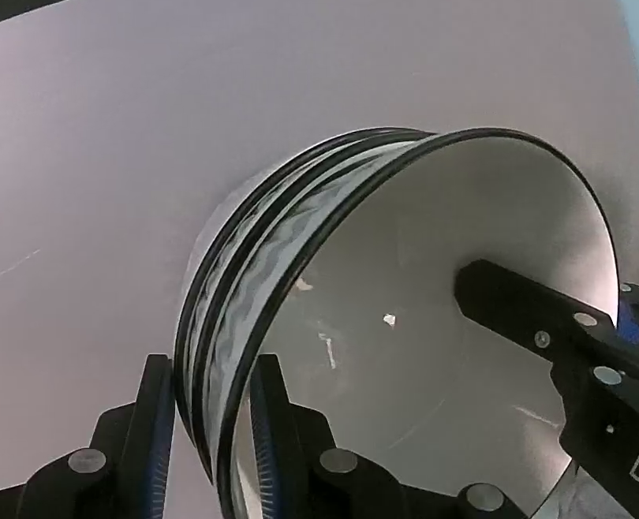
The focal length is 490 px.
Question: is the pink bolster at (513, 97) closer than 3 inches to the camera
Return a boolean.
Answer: No pink bolster in view

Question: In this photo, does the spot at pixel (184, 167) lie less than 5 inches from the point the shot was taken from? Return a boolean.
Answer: False

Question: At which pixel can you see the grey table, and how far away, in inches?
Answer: (70, 153), 5.9 inches

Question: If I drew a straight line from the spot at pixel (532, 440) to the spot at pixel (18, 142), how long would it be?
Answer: 7.7 inches

